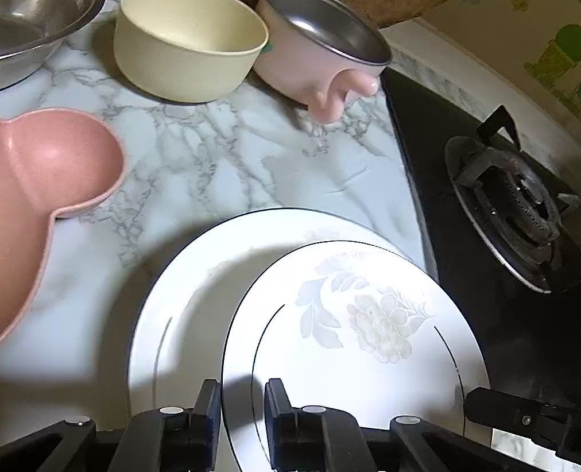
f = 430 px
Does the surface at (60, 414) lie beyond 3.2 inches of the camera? Yes
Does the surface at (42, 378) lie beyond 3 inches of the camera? Yes
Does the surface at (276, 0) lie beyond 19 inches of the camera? No
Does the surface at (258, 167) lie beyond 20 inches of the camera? No
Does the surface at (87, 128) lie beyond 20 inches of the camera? No
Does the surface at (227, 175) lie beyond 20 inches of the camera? No
